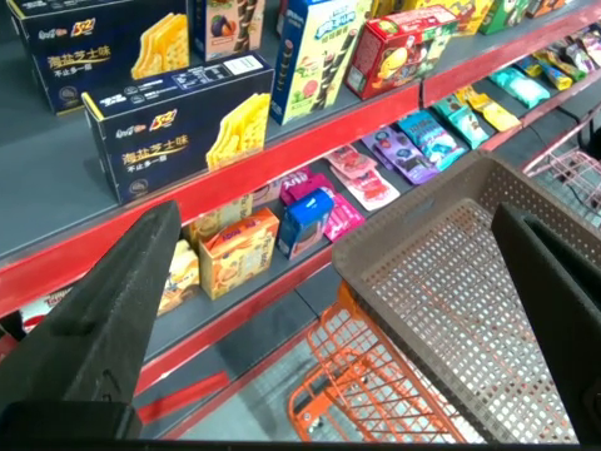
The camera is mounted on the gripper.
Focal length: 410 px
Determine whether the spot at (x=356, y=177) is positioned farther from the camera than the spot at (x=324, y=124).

yes

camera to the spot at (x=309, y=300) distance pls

132.5 cm

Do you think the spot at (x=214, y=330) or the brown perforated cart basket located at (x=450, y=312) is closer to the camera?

the brown perforated cart basket located at (x=450, y=312)

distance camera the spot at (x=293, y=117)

50.8 cm

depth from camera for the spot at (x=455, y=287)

58.5 cm

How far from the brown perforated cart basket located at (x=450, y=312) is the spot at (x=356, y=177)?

55.2 cm

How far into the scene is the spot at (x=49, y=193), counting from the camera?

39.3 cm

